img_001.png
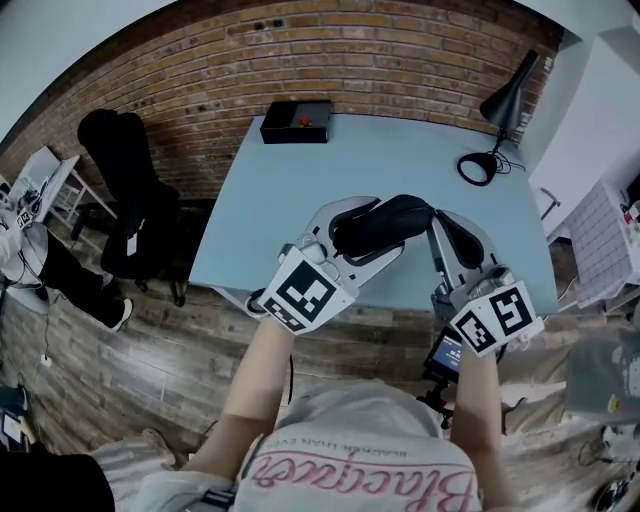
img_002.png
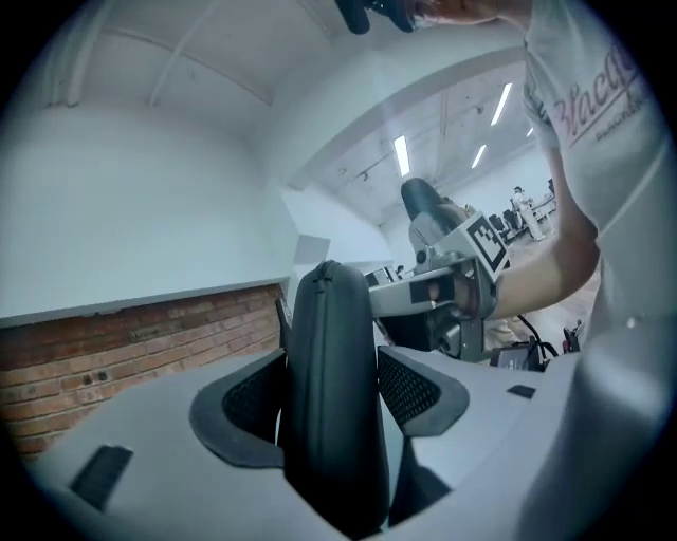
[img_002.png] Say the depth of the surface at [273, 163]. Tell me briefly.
Around 128.7 cm.
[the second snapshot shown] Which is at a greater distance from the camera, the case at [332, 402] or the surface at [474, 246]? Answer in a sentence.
The surface at [474, 246] is deeper.
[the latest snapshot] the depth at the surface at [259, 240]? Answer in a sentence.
The surface at [259, 240] sits about 107.7 cm away.
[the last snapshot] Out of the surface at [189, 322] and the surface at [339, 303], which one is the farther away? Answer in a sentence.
The more distant is the surface at [189, 322].
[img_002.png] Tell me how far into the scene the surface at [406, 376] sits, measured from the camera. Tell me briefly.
Approximately 6.2 cm.
